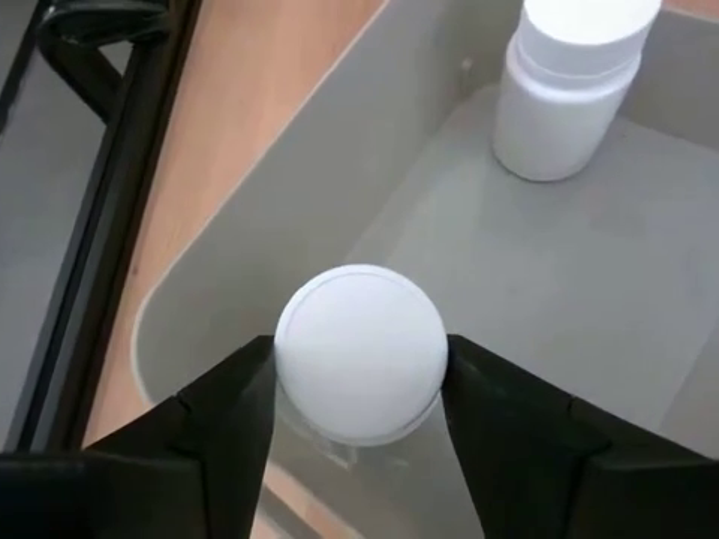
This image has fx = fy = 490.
1. Going by depth from the camera, is the surface at 86,331 the nearer one relative to the surface at 328,400? (Y/N)
N
2. What's the depth of the surface at 635,442 in this frame? A rough figure will do.
6 cm
3. What depth does the camera see the surface at 605,421 at? A rough figure will do.
7 cm
4. Camera distance of the surface at 267,375? A rough figure will do.
8 cm
5. Between the surface at 48,196 and the surface at 267,375, how far is it? A rough figure will do.
137 cm
6. At what distance from the camera does the surface at 48,196 appear? A rough figure will do.
118 cm
